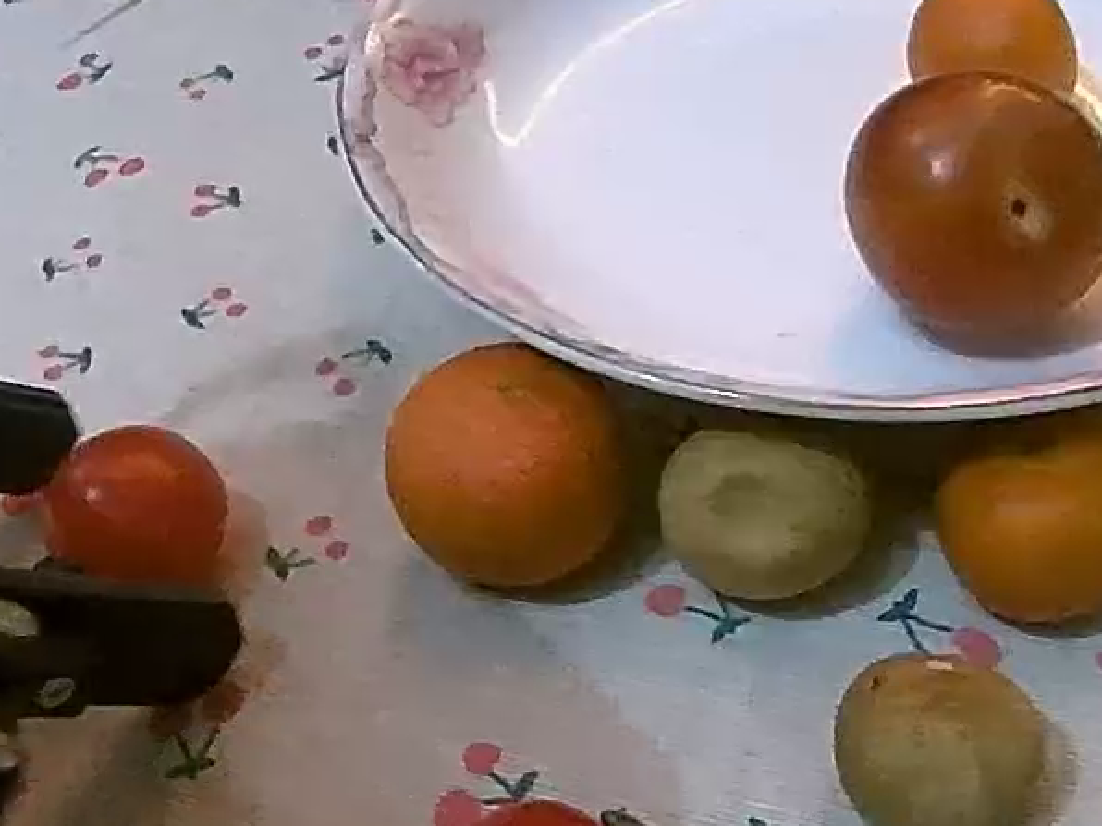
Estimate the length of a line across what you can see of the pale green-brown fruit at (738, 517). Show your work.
Real size ~ 3.0 cm
Opposite edges: (657, 513), (877, 525)
Size in pixels = sqrt((877 - 657)**2 + (525 - 513)**2) = 220 px
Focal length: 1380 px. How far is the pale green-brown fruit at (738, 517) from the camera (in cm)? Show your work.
Distance from the camera = focal length * real size / size in pixels = 1380 * 3.0 / 220 = 18.8 cm
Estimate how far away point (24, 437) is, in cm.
20.1
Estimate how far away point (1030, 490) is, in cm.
17.3
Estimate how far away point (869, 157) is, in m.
0.194
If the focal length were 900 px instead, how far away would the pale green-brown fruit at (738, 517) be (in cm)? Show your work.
Distance from the camera = focal length * real size / size in pixels = 900 * 3.0 / 220 = 12.3 cm
